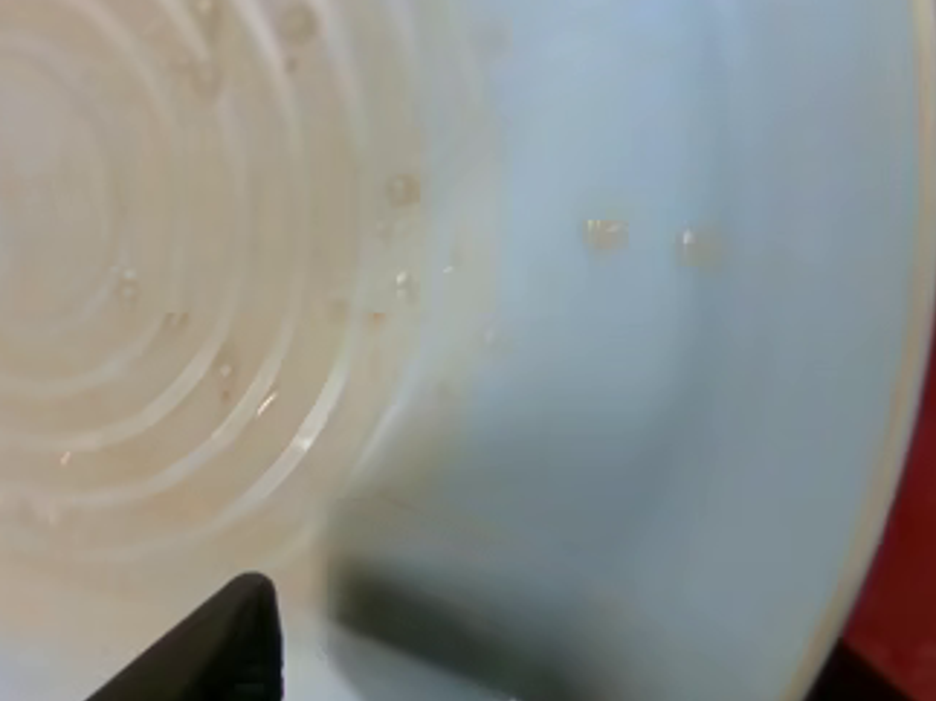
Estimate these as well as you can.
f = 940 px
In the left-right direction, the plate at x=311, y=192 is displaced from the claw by 0.021 m to the left.
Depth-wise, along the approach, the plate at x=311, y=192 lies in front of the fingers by 0.026 m.
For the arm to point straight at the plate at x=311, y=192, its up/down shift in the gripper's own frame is 0.036 m up.
